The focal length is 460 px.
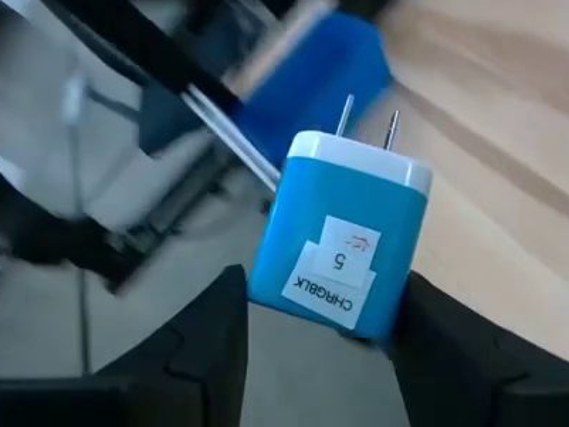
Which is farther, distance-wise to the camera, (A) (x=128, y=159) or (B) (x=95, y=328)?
(A) (x=128, y=159)

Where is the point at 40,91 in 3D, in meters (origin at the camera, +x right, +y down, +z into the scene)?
(-2.330, -1.165, 4.333)

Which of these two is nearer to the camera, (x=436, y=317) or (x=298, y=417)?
(x=436, y=317)

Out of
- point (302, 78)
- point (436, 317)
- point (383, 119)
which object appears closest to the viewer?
point (436, 317)

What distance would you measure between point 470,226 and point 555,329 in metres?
0.09

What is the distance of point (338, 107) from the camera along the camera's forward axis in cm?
44.4

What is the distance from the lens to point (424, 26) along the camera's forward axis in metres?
0.47

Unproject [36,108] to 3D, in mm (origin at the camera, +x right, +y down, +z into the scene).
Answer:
(-2364, -1000, 4324)

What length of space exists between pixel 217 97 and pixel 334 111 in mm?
135

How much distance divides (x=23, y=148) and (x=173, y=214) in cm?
437.7

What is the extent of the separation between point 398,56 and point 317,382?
3.635ft

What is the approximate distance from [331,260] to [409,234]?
16mm

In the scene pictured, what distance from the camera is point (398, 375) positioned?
0.315 ft

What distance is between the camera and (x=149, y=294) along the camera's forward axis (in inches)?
80.75

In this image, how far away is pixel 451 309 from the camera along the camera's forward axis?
3.28 inches

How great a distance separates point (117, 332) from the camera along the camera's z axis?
2074 mm

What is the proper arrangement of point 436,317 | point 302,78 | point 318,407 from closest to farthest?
point 436,317 < point 302,78 < point 318,407

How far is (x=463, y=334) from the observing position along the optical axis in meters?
0.07

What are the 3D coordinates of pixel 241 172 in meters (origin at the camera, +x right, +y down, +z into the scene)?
(-0.052, -0.050, 0.558)

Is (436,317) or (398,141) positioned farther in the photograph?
(398,141)

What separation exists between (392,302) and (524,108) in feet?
1.07

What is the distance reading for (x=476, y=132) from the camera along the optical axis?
36.9cm

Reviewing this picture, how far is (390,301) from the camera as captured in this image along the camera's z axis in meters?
0.09
